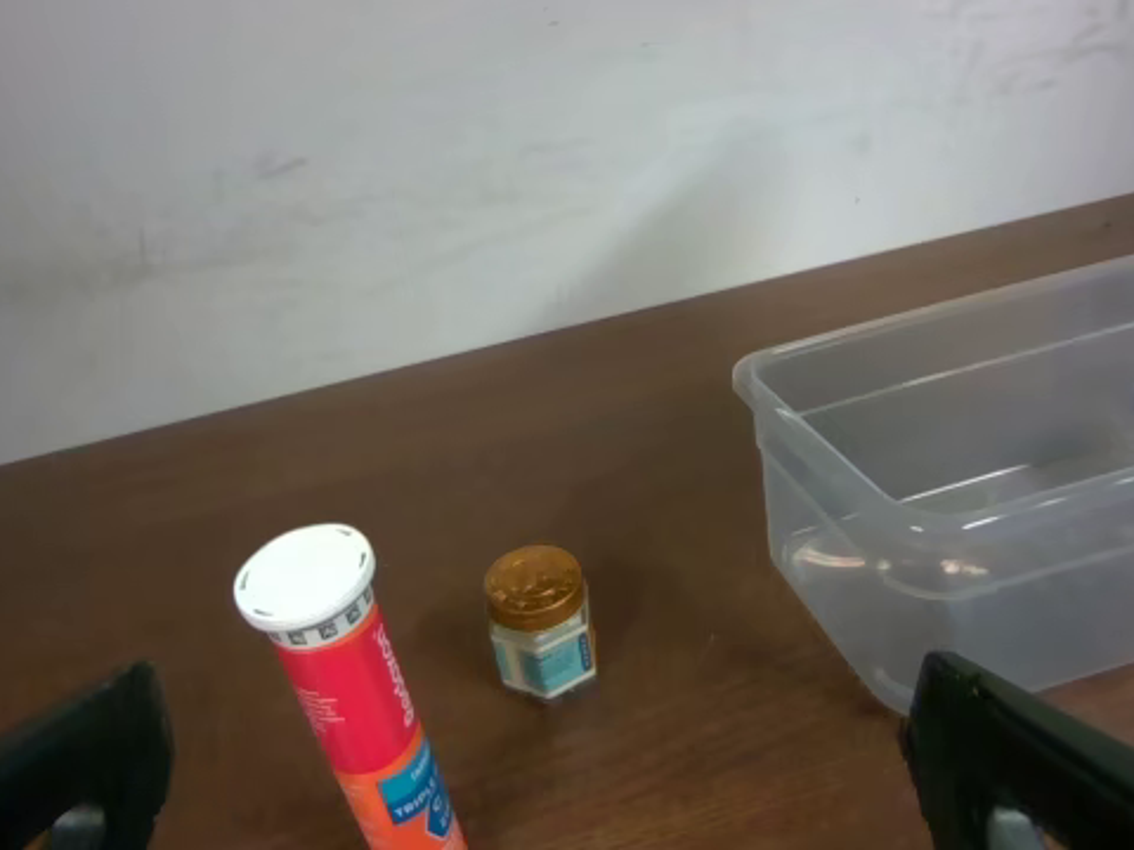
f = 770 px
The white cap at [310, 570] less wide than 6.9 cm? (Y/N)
Y

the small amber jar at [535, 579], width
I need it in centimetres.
3.7 cm

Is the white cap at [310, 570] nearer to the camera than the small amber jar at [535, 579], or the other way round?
the white cap

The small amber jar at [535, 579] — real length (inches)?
2.4 in

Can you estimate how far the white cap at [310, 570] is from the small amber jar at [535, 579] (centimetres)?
12.8 cm

